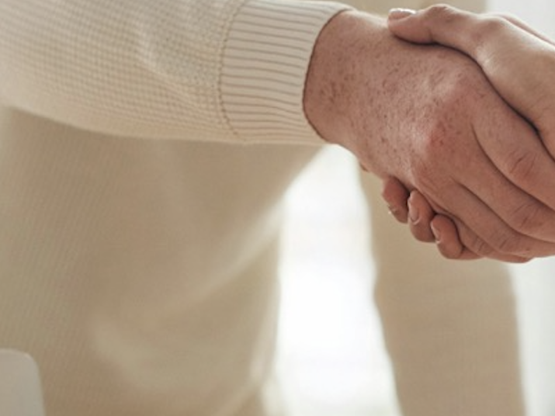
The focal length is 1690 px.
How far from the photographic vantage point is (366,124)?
50.3 inches

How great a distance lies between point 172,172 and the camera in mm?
1630

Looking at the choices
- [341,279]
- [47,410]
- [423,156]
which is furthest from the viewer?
[341,279]

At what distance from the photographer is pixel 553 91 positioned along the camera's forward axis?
1171mm

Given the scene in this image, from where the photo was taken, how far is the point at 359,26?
1294 millimetres

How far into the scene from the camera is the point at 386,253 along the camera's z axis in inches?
69.2

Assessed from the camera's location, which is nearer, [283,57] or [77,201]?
[283,57]

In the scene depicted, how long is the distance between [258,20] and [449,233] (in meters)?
0.22

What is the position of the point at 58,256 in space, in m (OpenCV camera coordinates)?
(-0.20, 0.05, 1.61)

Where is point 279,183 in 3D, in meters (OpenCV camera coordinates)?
(0.00, -0.02, 1.69)

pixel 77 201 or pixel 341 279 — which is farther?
pixel 341 279

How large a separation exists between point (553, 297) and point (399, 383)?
84 cm

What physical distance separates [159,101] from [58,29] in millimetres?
95

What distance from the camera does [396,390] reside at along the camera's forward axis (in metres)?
1.70

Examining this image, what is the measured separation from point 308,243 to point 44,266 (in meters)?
1.04

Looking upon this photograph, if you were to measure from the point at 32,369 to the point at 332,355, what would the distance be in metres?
1.58

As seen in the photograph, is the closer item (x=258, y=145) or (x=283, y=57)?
(x=283, y=57)

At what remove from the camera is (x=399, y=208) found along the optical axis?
1.35m

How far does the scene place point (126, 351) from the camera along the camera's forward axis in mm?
1640

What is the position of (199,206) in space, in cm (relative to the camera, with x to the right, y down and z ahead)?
(-7, 0, 165)

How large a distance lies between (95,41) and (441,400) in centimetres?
57

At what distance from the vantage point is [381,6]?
1.75 metres

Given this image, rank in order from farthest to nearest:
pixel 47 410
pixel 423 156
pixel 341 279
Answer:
pixel 341 279
pixel 47 410
pixel 423 156
